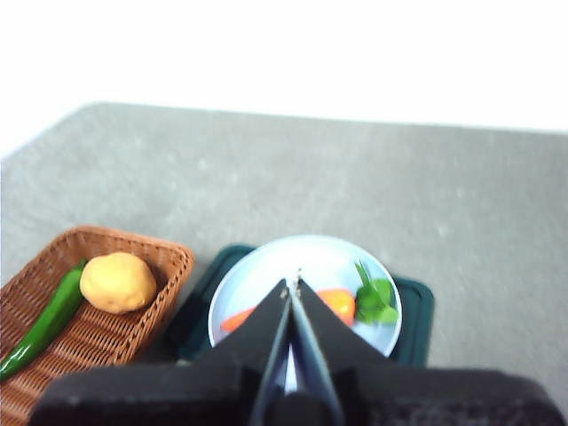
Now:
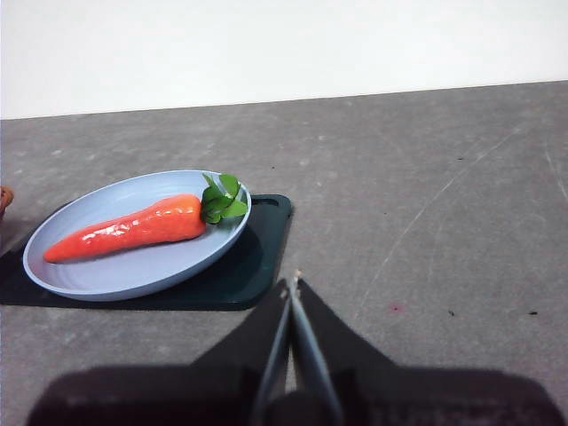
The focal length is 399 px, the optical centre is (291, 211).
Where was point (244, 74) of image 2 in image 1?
[380, 92]
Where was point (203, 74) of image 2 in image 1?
[338, 87]
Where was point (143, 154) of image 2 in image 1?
[281, 184]
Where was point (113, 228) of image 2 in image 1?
hidden
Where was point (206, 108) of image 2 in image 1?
[335, 120]
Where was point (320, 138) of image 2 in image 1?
[460, 193]
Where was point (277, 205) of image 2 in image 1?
[419, 297]
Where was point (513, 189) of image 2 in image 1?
out of view
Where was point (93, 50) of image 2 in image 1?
[234, 53]
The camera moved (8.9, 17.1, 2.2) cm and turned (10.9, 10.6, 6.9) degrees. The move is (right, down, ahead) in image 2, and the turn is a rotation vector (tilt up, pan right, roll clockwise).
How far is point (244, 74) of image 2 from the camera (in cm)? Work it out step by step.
In image 1: (380, 92)
Lens distortion: small
Corrected for the turn = (380, 92) rotated by (-10.9, -10.6, -6.9) degrees = (293, 168)
Parallax in y = 168 − 74 = 94 px
Pixels from centre = 168 − 211 = -43 px
Depth = (focal length × move down − pixels from centre × move ahead) ÷ parallax = (399 × 17.1 − (-43) × 2.2) ÷ 94 = (6822.9 − (-94.6)) ÷ 94 = 6917.5 ÷ 94 = 73.6 cm
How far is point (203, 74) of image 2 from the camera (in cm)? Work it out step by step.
In image 1: (338, 87)
Lens distortion: small
Corrected for the turn = (338, 87) rotated by (-10.9, -10.6, -6.9) degrees = (253, 167)
Parallax in y = 167 − 74 = 93 px
Pixels from centre = 167 − 211 = -44 px
Depth = (focal length × move down − pixels from centre × move ahead) ÷ parallax = (399 × 17.1 − (-44) × 2.2) ÷ 93 = (6822.9 − (-96.8)) ÷ 93 = 6919.7 ÷ 93 = 74.4 cm
